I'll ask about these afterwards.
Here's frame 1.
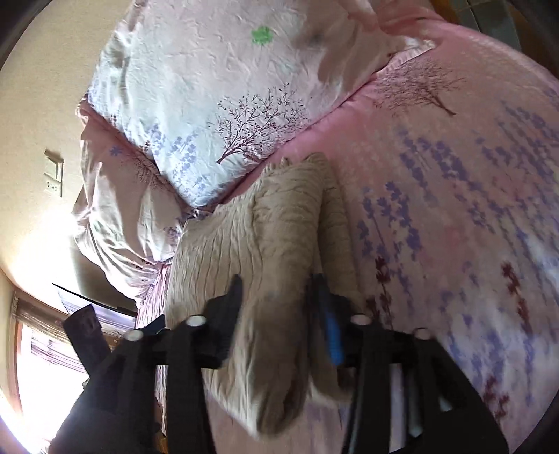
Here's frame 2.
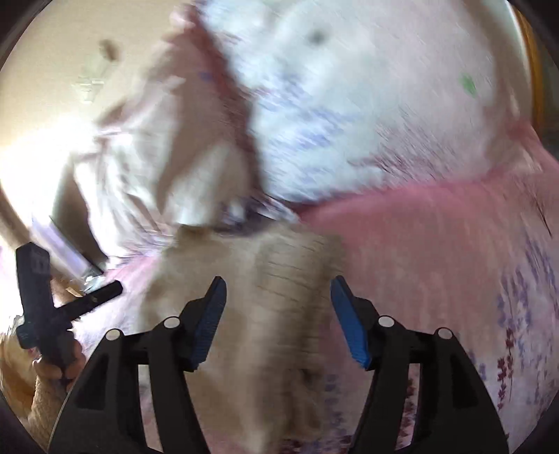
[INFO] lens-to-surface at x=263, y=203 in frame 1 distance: 17 centimeters
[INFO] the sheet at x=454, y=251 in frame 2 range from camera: 16 centimeters
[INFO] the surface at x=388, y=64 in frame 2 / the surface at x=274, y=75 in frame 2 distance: 13 centimeters
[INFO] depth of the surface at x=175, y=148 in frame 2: 25 centimeters
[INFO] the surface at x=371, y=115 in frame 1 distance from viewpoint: 18 centimeters
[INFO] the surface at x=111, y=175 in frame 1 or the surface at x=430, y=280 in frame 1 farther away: the surface at x=111, y=175 in frame 1
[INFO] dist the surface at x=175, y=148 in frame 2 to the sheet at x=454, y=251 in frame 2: 35 centimeters
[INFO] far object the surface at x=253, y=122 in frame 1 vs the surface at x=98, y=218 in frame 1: the surface at x=98, y=218 in frame 1
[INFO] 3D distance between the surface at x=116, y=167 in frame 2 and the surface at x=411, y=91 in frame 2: 43 centimeters
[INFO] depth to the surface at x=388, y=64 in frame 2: 14 centimeters
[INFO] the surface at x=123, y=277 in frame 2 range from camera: 47 centimeters
